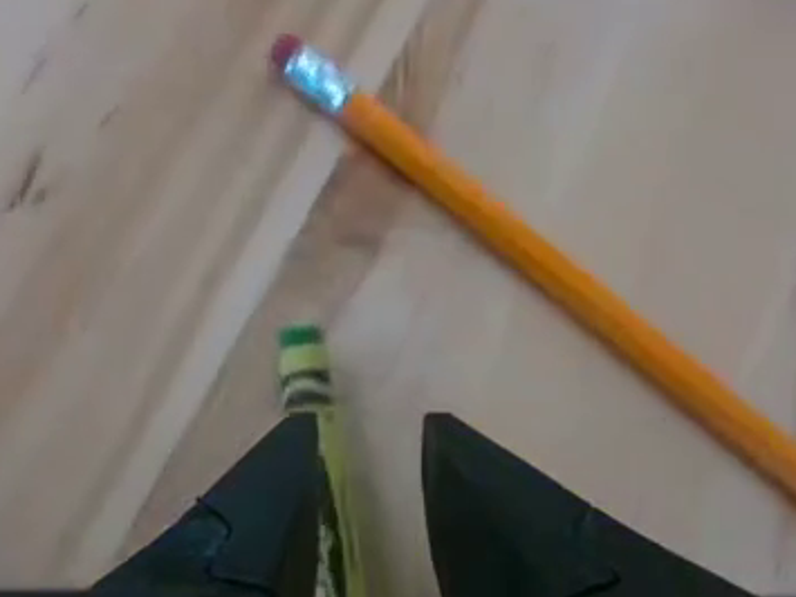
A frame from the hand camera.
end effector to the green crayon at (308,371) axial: 2.7 cm
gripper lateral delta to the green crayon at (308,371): Left by 1.1 cm
